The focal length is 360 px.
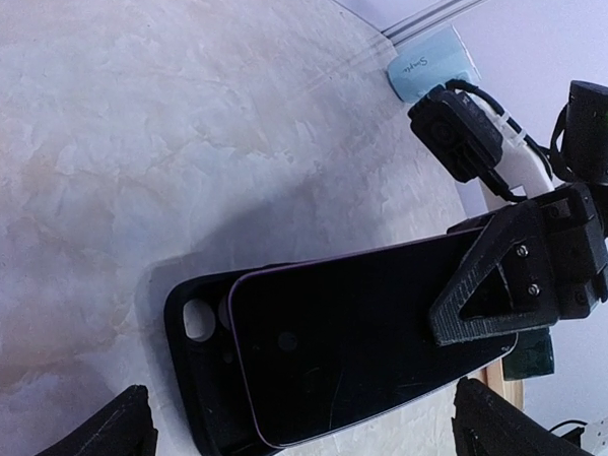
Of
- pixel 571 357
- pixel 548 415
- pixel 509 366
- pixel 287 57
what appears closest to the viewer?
pixel 287 57

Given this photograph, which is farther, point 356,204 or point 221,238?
point 356,204

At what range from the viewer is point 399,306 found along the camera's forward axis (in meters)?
0.146

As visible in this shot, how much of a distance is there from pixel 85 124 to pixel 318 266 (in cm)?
10.7

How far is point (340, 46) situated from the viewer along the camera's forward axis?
34.9cm

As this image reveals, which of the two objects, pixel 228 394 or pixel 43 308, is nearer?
pixel 43 308

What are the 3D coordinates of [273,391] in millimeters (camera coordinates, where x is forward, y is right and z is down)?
(122, -11, 60)

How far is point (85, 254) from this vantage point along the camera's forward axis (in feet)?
0.341

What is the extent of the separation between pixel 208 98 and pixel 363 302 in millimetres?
125

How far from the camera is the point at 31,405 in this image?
7.4 cm

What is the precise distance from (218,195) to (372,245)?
13.5cm

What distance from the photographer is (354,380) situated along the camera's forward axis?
13.2 cm

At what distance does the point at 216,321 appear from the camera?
0.135m

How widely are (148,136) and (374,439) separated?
0.676 ft

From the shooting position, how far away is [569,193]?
149 millimetres

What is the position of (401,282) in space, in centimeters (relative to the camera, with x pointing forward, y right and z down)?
(14.9, 4.2, 2.3)

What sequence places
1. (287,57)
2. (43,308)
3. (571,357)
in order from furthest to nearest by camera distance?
(571,357) > (287,57) > (43,308)

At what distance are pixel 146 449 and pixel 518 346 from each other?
507 mm

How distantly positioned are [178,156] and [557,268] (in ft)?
0.632

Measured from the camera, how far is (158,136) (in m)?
0.142

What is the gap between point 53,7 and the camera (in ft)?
0.359

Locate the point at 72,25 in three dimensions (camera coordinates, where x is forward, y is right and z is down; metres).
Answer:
(0.117, -0.101, -0.089)

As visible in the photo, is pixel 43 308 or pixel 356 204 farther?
pixel 356 204
